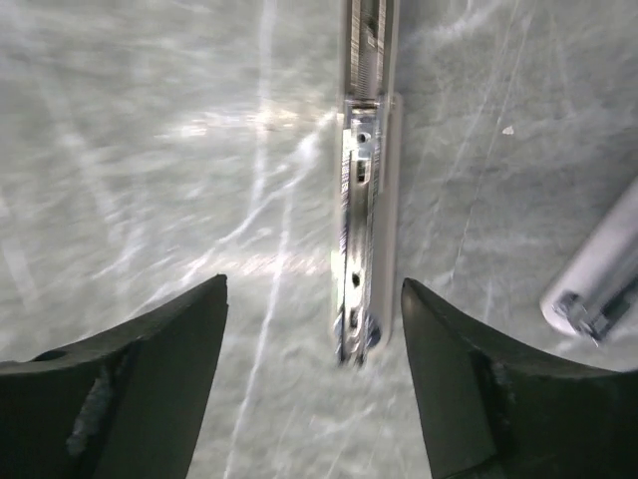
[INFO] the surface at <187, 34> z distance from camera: 20.9 cm
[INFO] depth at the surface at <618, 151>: 18.4 cm
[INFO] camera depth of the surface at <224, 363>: 27.3 cm
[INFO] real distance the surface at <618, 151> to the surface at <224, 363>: 26.2 cm
